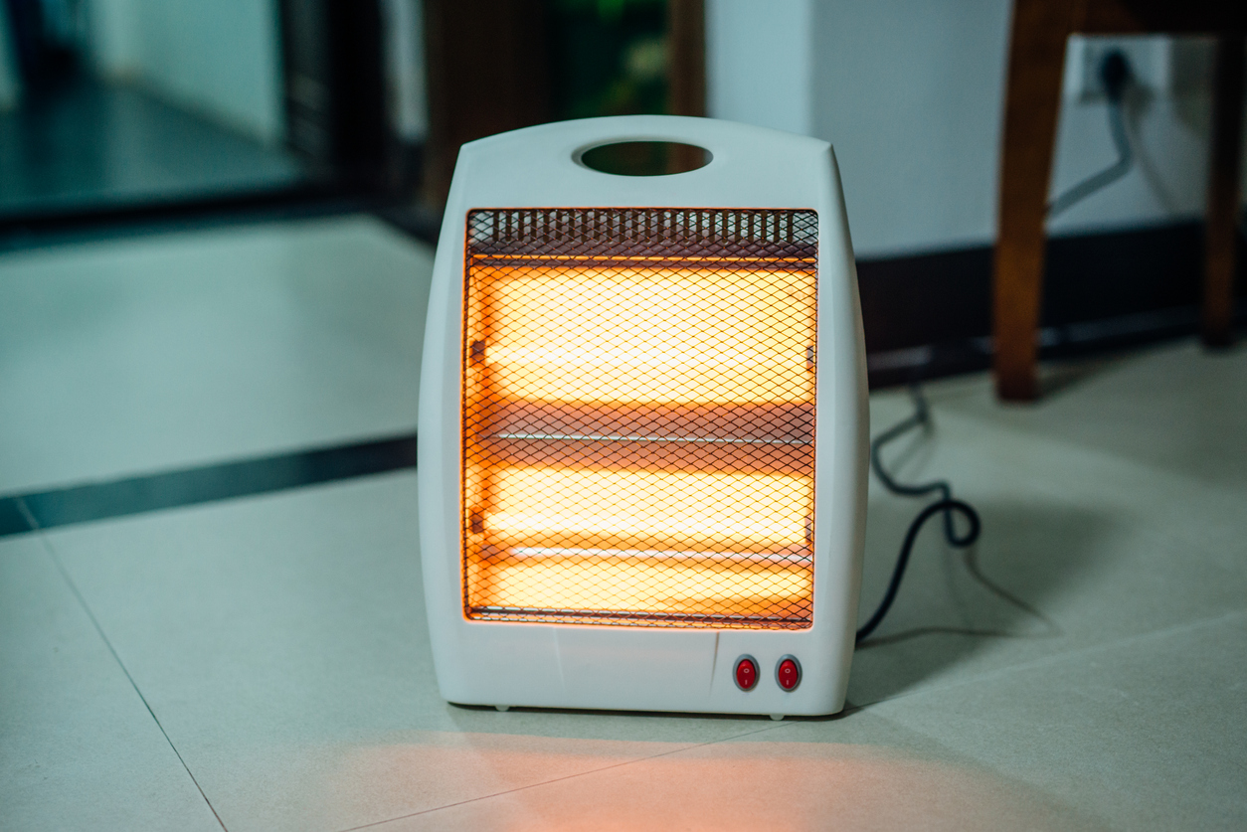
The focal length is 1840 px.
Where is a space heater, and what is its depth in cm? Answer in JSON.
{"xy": [643, 425], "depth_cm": 111.3}
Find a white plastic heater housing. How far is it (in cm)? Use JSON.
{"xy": [833, 430], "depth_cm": 108.4}
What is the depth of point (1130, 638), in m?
1.26
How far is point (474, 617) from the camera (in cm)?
113.8
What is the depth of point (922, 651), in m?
1.25
